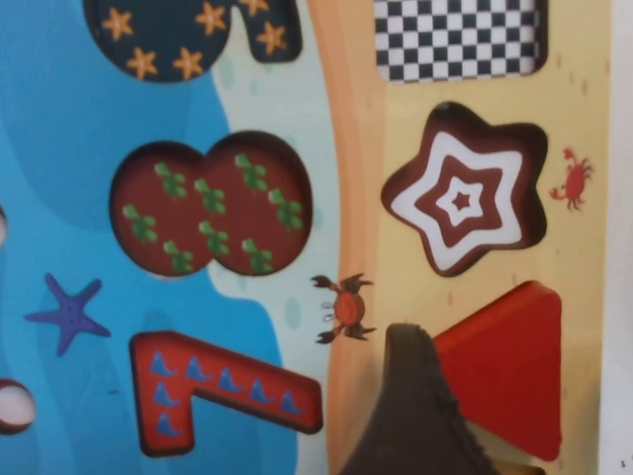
**Question:** Let me know whether the board at x=346, y=178 is farther from the camera than 30 centimeters.
**Answer:** no

**Question:** Which sits closer to the camera, point x=434, y=403 or point x=284, y=129, in this frame?
**Answer:** point x=434, y=403

**Question:** What distance separates the board at x=346, y=178 from point x=424, y=49, in centimeters? Just the number.
**Answer:** 2.9

**Question:** How far apart, point to point, are point x=434, y=403 and point x=294, y=20, in centimeters? Just the number.
**Answer:** 7.4

**Question:** Please report the distance between the lens and point x=278, y=39. Measure in centimeters. Just the number.
**Answer:** 11.4

**Question:** Looking at this photo, what's the depth of point x=146, y=387, in centimeters? Just the number.
**Answer:** 12.4

**Question:** From the camera, how far is point x=294, y=20, in centimeters? Just the number.
**Answer:** 11.4

**Question:** please estimate depth for point x=190, y=125
Measure in centimeters. Just the number.
**Answer:** 11.5

